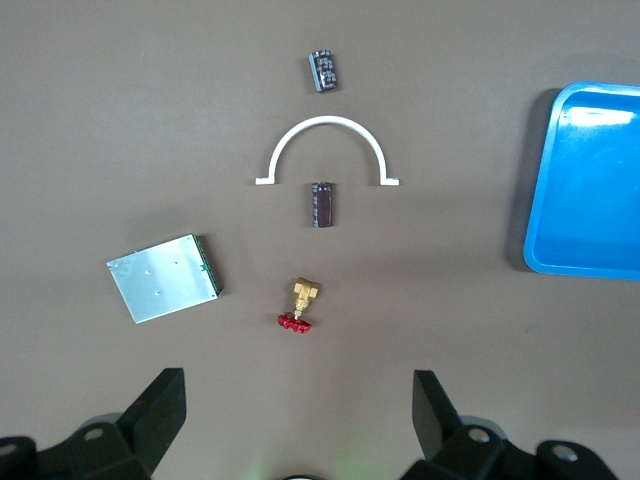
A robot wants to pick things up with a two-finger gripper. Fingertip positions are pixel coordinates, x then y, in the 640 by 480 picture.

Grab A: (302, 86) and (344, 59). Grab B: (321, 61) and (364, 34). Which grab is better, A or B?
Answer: A

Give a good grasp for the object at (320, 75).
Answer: [[306, 78], [340, 68]]

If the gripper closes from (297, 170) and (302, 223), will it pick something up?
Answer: No

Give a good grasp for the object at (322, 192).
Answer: [[306, 203], [337, 204]]

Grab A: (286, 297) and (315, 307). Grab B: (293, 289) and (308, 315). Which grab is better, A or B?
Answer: A

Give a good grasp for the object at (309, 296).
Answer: [[288, 299], [313, 306]]

